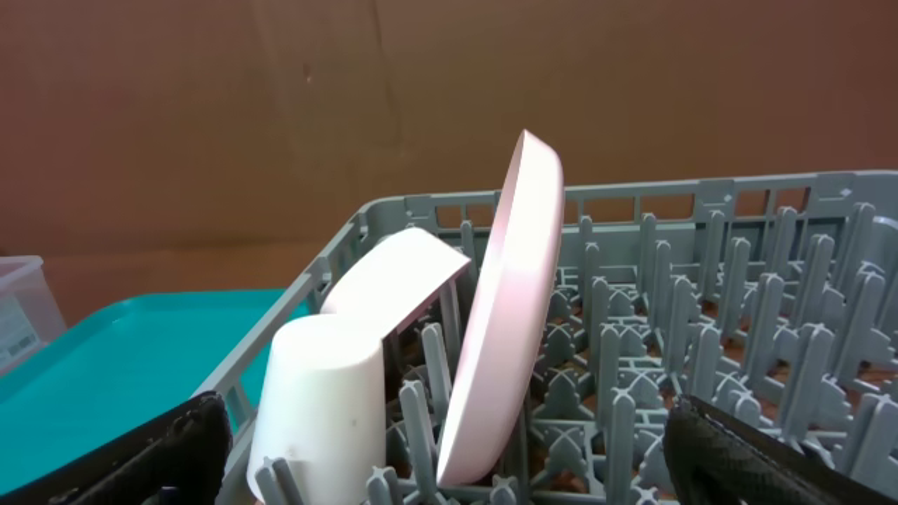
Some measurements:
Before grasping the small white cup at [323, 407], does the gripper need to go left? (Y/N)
Y
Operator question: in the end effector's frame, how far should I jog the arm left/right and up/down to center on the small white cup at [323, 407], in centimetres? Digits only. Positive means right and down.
[-5.9, 8.8]
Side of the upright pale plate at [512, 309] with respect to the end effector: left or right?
right
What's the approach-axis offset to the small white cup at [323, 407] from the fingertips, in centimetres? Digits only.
9.5
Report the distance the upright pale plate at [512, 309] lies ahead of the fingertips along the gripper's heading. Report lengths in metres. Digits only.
0.063
